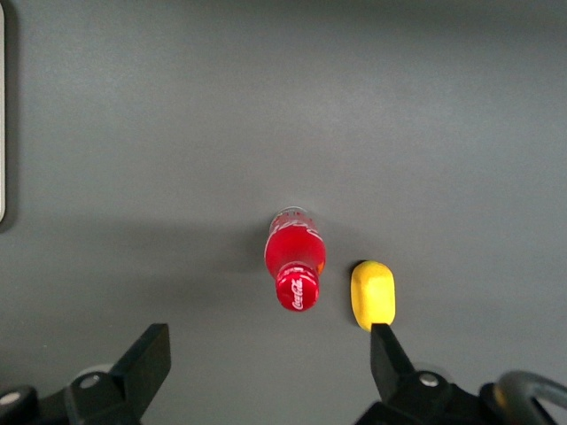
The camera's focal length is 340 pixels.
Seen from the camera, the surface at (153, 225) lies at a depth of 15.2 in.
Going straight from the surface at (153, 225) to the surface at (132, 275) covers 2.6 in.
The surface at (374, 90) and the surface at (192, 403) sit about 16.9 in from each other.
The distance from the camera to the surface at (374, 90) is 14.4 in.
Relative to the camera, the surface at (109, 260) sits at a depth of 15.5 in.
The z-distance from the camera to the surface at (132, 275) is 15.6 in.
Looking through the camera, the surface at (192, 403) is about 16.6 in away.
The distance from the camera to the surface at (229, 265) is 15.6 in.
